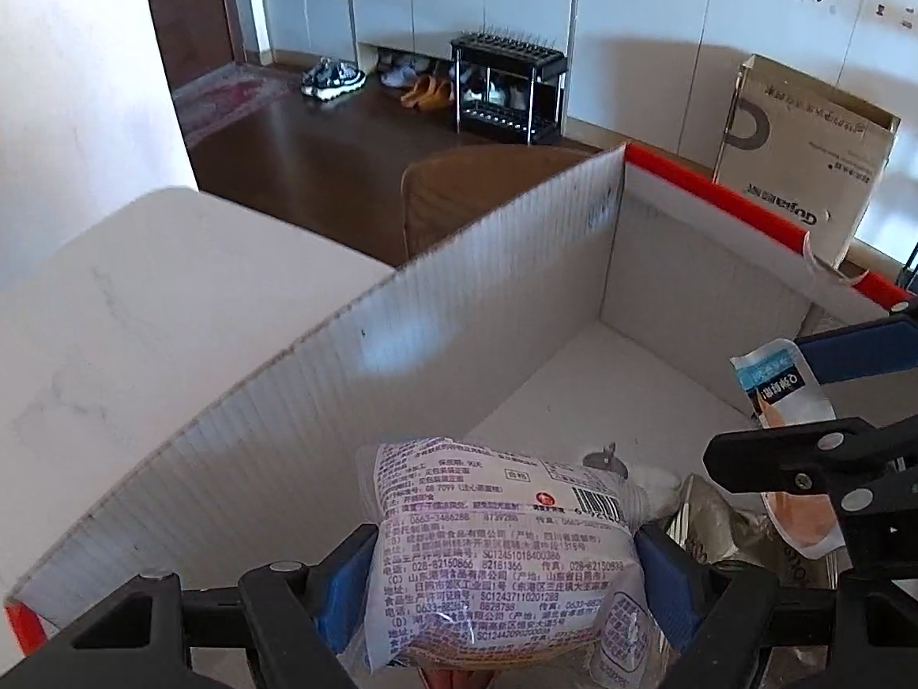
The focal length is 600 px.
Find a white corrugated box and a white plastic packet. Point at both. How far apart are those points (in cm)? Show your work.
White corrugated box: pixel (592, 311), depth ≈ 30.7 cm
White plastic packet: pixel (504, 558), depth ≈ 11.8 cm
Difference across the image ≈ 8.9 cm
Depth difference = 30.7 − 11.8 = 18.9 cm
Distance = √(difference across the image² + depth difference²) = √(8.9² + 18.9²) = 20.9 cm
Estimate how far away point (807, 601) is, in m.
0.086
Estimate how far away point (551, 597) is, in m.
0.117
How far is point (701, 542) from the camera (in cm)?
19.6
